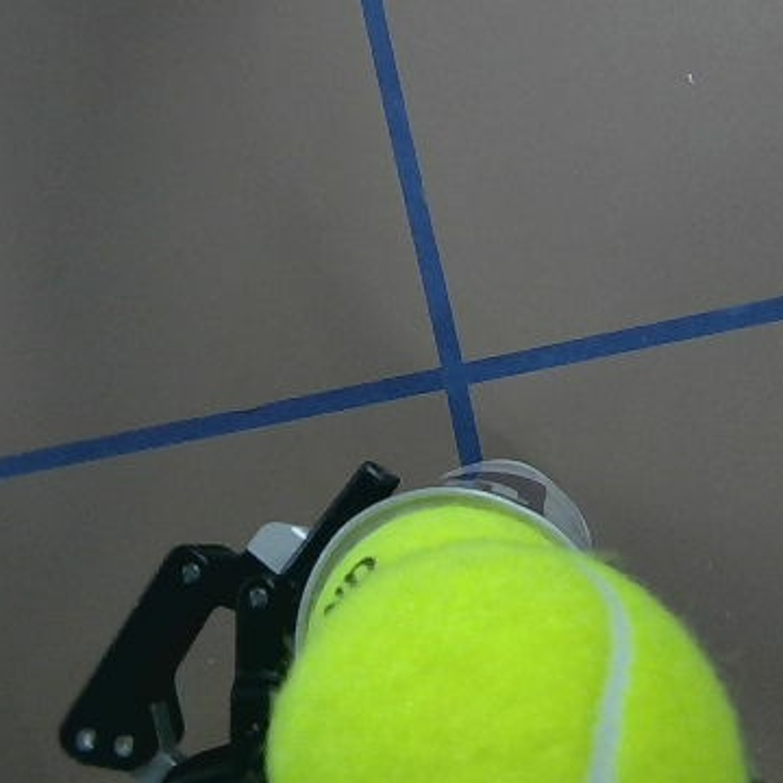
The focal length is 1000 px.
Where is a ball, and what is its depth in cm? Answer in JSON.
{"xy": [488, 668], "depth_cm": 12.8}
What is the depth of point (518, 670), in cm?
12.8
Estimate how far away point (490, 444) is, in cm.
42.6
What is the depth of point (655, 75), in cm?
43.9
